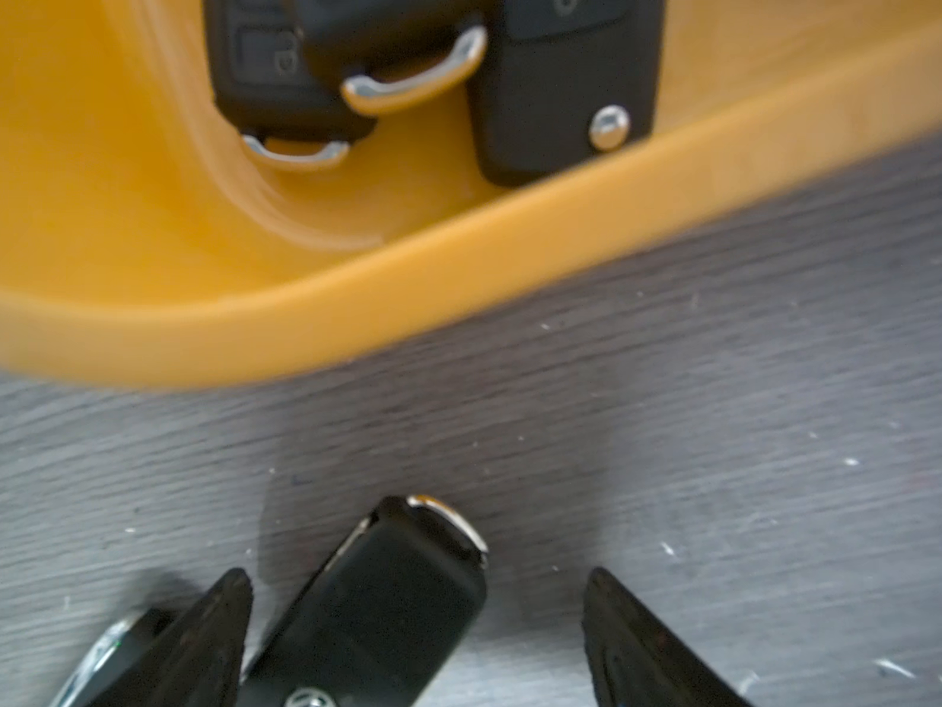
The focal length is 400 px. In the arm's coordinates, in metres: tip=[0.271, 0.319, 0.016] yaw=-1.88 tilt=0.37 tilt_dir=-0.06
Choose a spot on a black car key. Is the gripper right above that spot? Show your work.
Black car key: at (387, 615)
Going straight down, the gripper lands at: (431, 585)
Error right in the picture ≈ -0.008 m
Error up in the picture ≈ 0.004 m
Picture right, in the arm's axes = (cos(yaw), sin(yaw)) = (cos(-1.88), sin(-1.88)) = (-0.304, -0.953)
Picture up, in the arm's axes = (-sin(yaw), cos(yaw)) = (0.953, -0.304)
Move = error right × picture right + error up × picture up = -0.008 × (-0.304, -0.953) + 0.004 × (0.953, -0.304) = (0.006, 0.006) m
Goal = tip + move = (0.271, 0.319) + (0.006, 0.006) = (0.277, 0.325) m
Distance to move = √(0.006² + 0.006²) = 0.008 m
Lined up (within 0.02 m)? 0.008 < 0.02, so yes
